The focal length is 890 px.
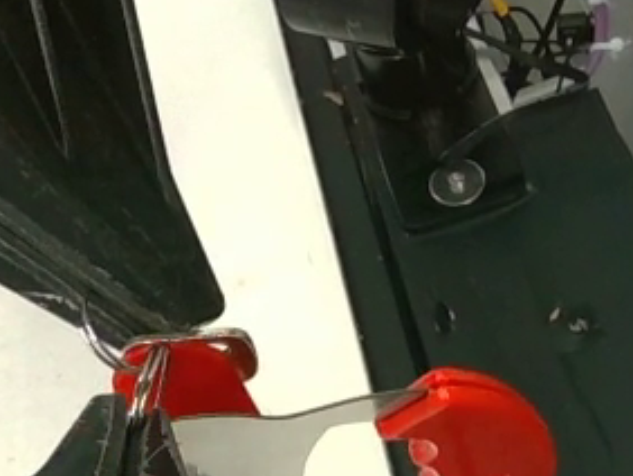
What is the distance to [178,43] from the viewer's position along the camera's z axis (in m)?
0.647

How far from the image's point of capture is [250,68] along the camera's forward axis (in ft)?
2.029

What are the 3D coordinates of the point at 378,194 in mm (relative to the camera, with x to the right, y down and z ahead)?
(35, -25, 544)

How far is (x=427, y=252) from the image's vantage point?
0.515 meters

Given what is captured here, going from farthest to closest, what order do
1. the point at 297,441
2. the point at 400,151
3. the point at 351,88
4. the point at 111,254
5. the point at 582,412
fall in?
the point at 351,88 → the point at 400,151 → the point at 582,412 → the point at 297,441 → the point at 111,254

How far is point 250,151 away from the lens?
1.912 ft

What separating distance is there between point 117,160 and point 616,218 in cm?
39.4

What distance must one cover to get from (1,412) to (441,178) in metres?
0.303

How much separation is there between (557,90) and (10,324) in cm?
36.5

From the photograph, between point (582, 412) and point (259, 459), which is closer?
point (259, 459)

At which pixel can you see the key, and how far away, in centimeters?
(465,459), 17.0 centimeters

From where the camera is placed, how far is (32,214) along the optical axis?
136mm

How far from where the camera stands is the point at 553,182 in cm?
51.6

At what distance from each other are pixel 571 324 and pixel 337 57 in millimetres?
239

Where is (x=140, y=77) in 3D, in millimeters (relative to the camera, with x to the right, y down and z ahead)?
(-31, -28, 155)

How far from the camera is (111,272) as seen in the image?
146 millimetres

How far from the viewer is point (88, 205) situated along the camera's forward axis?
0.461 feet
